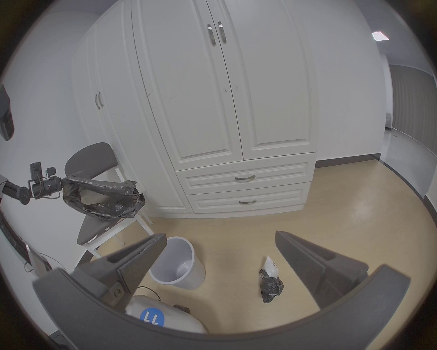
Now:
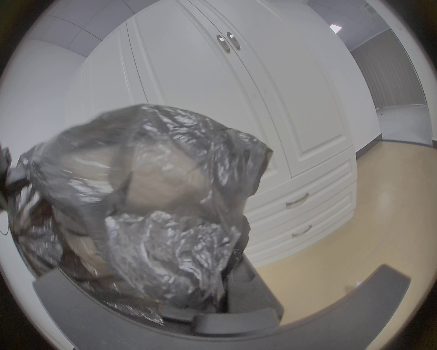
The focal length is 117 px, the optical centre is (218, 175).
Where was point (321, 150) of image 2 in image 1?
[277, 147]
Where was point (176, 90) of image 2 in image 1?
[165, 75]
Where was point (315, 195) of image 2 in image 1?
[261, 179]
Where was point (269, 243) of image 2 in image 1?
[220, 202]
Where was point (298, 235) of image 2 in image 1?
[244, 204]
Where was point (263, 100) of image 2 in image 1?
[232, 95]
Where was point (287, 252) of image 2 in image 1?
[234, 214]
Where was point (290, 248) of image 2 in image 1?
[237, 211]
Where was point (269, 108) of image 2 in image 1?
[236, 102]
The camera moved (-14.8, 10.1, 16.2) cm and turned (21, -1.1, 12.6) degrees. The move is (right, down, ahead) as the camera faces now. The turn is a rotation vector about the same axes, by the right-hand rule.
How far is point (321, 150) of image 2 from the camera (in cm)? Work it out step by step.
Same point in image 1: (277, 147)
Lens distortion: too large to triangulate
Depth ≈ 38.3 cm
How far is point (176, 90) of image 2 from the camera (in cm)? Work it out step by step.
Same point in image 1: (165, 75)
Lens distortion: too large to triangulate
Depth ≈ 37.0 cm
